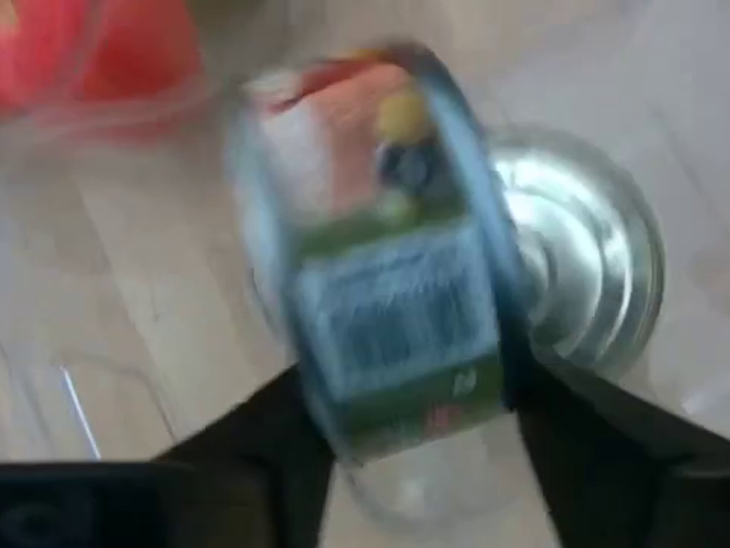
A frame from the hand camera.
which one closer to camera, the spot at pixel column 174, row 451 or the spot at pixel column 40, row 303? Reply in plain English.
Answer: It looks like the spot at pixel column 174, row 451 is nearer.
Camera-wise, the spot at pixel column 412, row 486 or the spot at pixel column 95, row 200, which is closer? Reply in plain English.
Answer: The spot at pixel column 412, row 486.
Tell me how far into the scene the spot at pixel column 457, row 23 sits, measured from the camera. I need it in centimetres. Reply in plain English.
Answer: That's 19.4 centimetres.
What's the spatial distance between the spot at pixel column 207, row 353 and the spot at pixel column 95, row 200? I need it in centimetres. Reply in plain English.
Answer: I get 9.5 centimetres.
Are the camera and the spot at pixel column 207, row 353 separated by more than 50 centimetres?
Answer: no
